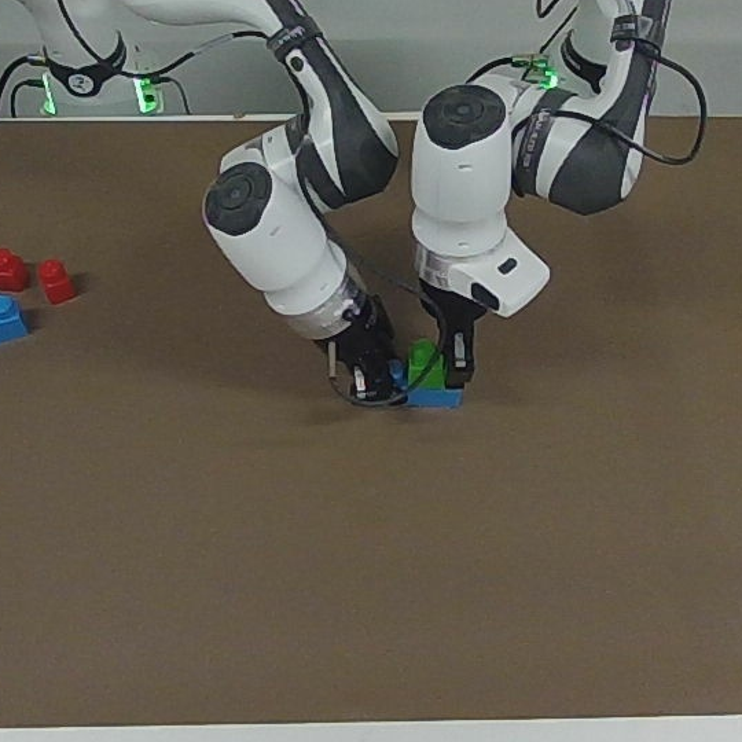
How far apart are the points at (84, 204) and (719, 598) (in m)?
0.896
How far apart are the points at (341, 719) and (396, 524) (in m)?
0.195
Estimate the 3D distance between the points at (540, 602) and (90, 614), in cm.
45.0
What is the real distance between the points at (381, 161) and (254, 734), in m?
0.541
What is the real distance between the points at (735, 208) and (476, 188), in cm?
61.2
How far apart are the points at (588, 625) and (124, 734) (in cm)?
45.5
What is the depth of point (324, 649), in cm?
82.2
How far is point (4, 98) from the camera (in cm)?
143.8
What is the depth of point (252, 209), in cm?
71.5
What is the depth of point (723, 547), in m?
0.883
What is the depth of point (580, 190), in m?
0.730
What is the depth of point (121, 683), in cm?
79.9
